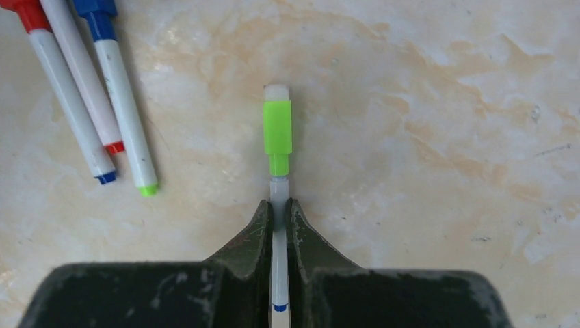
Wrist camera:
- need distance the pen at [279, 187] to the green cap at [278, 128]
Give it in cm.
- 3 centimeters
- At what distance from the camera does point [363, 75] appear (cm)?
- 14 centimeters
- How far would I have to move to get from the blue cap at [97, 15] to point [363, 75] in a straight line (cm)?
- 12 centimeters
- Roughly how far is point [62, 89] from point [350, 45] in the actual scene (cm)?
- 14 centimeters
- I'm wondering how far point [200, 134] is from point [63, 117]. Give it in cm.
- 7 centimeters
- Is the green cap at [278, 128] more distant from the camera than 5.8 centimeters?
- Yes
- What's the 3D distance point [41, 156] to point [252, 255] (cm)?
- 13 centimeters
